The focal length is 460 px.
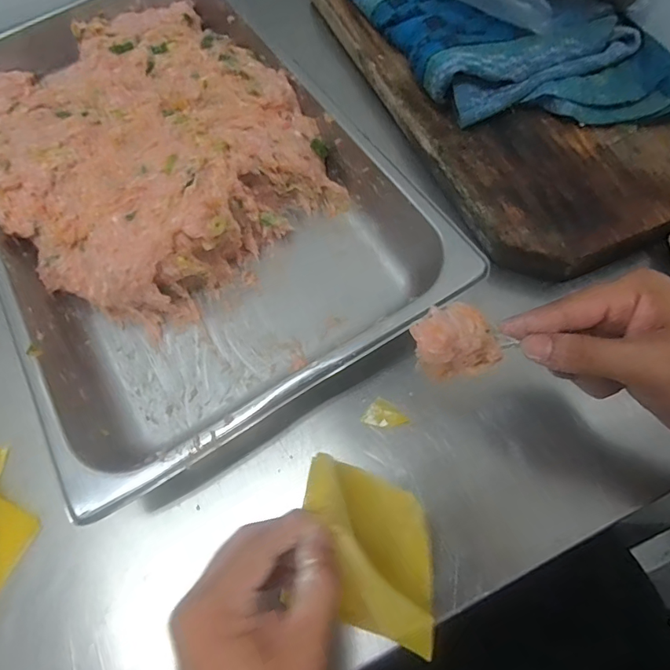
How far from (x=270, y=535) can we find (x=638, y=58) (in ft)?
1.62

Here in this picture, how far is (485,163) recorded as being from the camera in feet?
1.32

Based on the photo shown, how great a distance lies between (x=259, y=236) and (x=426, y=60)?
0.21 metres

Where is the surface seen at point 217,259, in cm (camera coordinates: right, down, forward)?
(-10.4, -6.7, 40.2)

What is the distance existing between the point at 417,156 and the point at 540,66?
12.5 centimetres

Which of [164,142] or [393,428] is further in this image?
[164,142]

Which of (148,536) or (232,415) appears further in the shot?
(148,536)

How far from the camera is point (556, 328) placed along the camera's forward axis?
25.6 centimetres

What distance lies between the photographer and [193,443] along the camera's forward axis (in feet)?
0.96

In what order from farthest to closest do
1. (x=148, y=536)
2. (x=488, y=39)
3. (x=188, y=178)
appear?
(x=488, y=39)
(x=188, y=178)
(x=148, y=536)

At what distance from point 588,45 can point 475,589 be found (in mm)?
453

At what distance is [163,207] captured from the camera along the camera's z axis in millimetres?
366

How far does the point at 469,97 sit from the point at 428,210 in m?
0.13

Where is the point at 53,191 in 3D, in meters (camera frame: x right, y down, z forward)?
(-0.239, -0.122, 0.381)

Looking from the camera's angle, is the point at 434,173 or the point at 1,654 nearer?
the point at 1,654

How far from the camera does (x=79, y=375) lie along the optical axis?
349 mm

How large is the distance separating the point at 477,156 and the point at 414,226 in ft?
0.34

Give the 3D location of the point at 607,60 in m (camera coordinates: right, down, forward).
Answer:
(0.241, -0.244, 0.412)

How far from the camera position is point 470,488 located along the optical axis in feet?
1.10

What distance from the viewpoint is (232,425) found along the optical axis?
0.29 metres

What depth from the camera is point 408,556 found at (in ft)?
0.94

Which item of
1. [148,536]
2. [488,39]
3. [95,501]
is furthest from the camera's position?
[488,39]

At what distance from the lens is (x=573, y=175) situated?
395mm
